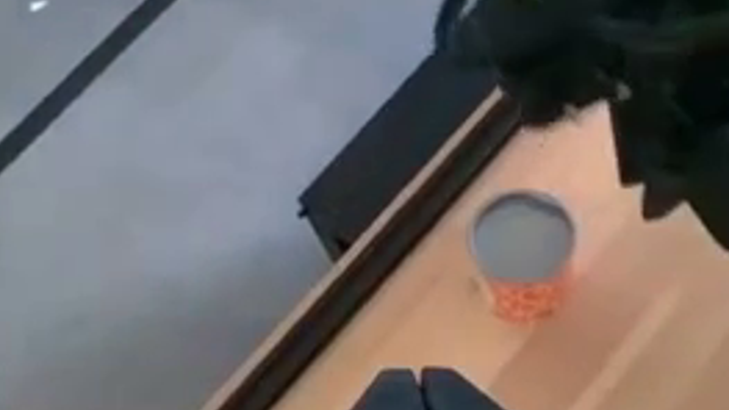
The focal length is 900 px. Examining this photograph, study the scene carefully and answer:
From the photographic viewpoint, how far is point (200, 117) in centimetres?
190.8

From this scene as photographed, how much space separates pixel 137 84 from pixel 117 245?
41.8 cm

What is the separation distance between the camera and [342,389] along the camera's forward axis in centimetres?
57.6

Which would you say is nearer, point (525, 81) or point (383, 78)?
point (525, 81)

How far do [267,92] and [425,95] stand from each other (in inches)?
33.34

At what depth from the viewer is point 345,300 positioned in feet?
1.954

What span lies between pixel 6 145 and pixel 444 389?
6.808ft

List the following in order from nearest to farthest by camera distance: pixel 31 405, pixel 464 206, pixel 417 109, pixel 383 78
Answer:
pixel 464 206, pixel 417 109, pixel 31 405, pixel 383 78

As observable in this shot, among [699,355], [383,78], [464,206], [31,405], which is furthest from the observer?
[383,78]

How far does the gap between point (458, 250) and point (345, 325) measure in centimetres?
9.2

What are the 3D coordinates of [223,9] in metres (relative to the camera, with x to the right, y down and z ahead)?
(-0.327, -0.446, 2.070)

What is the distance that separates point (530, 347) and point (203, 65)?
5.098ft

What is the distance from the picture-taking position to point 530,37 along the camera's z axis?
31.9cm

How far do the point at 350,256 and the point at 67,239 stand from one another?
53.10 inches

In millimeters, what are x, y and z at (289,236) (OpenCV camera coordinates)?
(-144, 62, 1697)

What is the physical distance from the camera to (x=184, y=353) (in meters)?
1.610

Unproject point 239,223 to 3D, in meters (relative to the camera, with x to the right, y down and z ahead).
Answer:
(-0.245, 0.036, 1.742)

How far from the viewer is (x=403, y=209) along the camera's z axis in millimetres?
618

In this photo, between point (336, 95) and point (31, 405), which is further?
point (336, 95)

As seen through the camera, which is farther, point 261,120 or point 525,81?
point 261,120

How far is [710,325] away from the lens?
548 millimetres

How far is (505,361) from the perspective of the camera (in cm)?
56.3

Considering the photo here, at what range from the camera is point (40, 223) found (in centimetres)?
185.7
